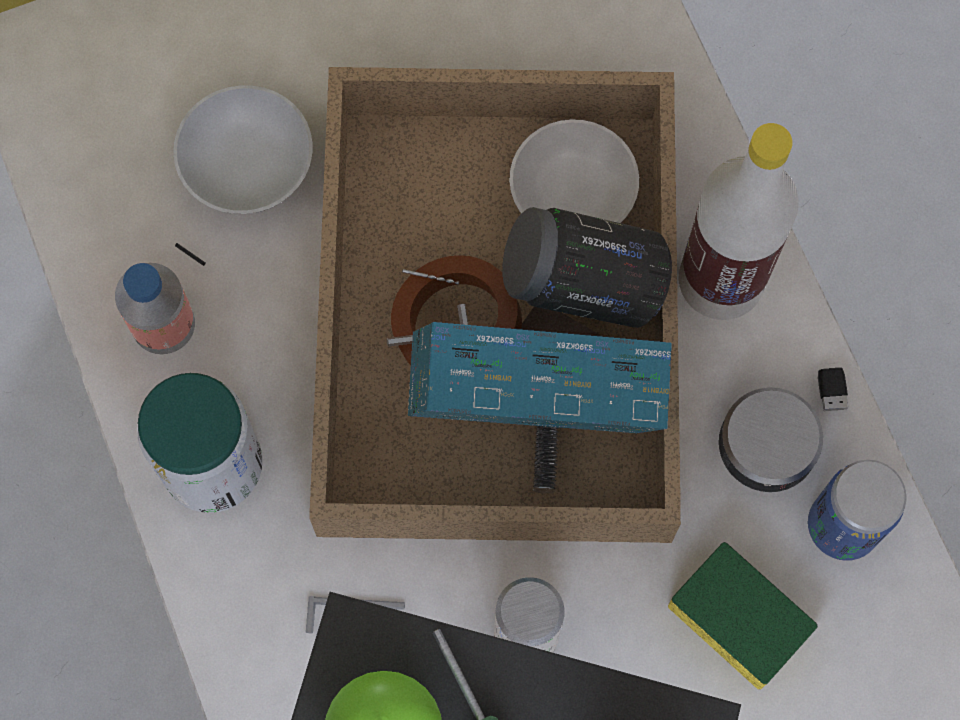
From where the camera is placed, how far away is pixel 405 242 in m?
1.70

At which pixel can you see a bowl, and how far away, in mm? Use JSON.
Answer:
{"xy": [243, 149], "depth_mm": 1720}

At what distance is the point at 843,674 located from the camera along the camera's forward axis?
158.7cm

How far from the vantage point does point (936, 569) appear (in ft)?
5.29

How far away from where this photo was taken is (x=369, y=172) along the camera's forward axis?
67.50 inches

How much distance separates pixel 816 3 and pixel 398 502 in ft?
3.77

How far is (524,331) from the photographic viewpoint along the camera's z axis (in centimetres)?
151.4

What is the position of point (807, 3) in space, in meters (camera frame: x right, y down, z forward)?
(0.424, -0.461, 2.481)

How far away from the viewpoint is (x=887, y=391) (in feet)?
7.64

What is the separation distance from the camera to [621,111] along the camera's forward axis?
5.626 feet

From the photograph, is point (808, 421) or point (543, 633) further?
point (808, 421)

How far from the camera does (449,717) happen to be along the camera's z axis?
1291 mm

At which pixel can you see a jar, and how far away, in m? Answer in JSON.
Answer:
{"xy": [857, 509], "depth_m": 1.510}

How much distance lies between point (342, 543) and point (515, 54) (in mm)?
478

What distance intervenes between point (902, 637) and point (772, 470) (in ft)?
0.58

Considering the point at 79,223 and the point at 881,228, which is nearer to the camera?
the point at 79,223

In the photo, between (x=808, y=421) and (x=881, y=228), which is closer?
(x=808, y=421)

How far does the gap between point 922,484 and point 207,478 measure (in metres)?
1.08

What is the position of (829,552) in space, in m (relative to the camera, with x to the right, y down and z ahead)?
(0.292, 0.161, 1.600)
